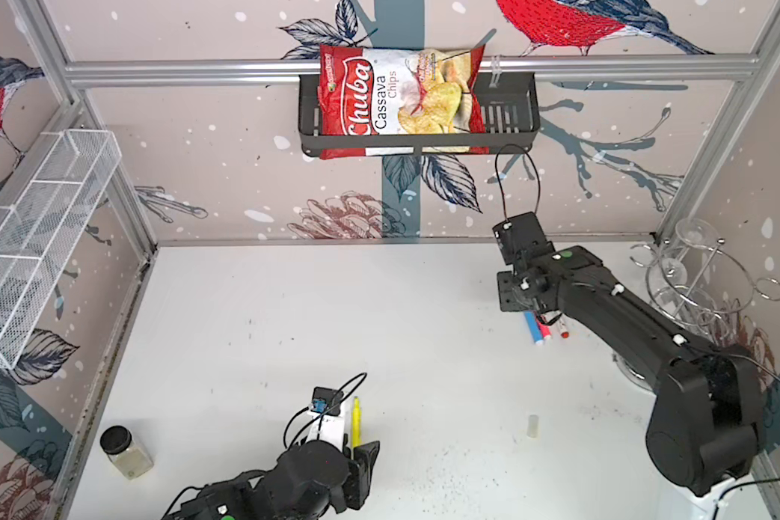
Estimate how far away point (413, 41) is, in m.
0.947
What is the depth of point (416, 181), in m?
1.174
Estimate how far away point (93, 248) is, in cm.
108.1
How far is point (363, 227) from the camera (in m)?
1.257
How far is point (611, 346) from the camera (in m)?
0.602
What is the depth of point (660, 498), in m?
0.599
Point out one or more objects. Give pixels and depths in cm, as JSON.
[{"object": "chrome spiral glass holder", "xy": [695, 280], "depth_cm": 116.2}, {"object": "black wire basket", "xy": [513, 109], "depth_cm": 96.3}, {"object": "red cassava chips bag", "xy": [372, 100], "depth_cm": 89.8}, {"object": "small jar black lid", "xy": [115, 440], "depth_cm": 83.1}]
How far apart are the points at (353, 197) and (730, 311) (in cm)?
78.5
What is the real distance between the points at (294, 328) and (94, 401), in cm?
40.0
